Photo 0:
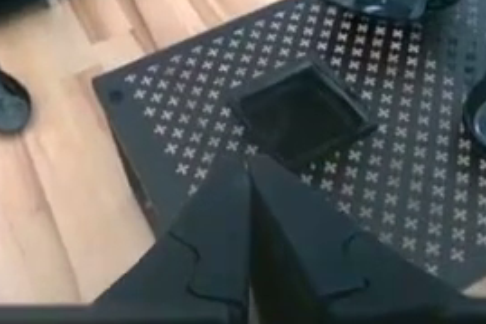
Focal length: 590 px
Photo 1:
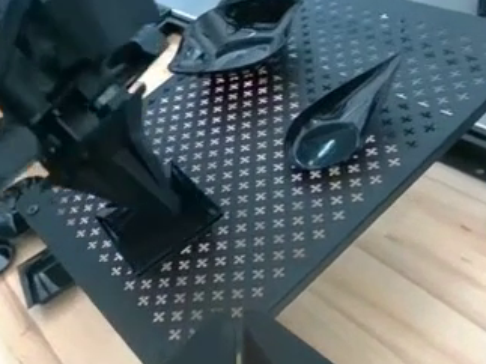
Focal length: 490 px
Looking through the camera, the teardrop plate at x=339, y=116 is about 30.6 cm away.
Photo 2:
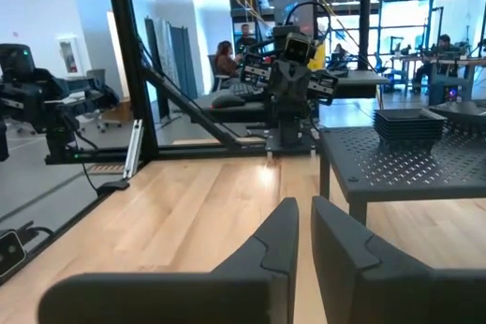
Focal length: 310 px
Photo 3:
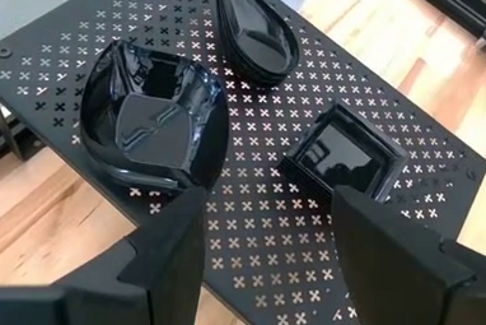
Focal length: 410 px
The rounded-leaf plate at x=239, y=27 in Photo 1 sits 37.1 cm from the camera.
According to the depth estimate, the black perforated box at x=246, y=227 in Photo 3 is 25.1 cm from the camera.
